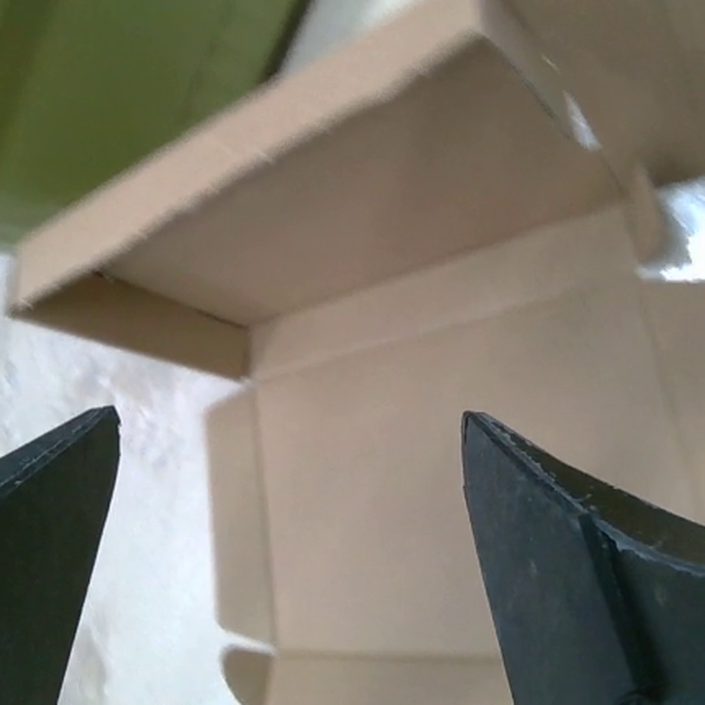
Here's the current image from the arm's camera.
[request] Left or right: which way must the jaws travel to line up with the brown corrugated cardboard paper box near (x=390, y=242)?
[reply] Right
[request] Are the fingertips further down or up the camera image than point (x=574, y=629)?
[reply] Up
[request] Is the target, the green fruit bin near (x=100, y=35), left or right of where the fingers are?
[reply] Left
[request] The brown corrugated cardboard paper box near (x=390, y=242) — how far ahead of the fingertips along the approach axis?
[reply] ~115 mm
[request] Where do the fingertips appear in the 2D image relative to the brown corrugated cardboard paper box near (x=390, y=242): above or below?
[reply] Below
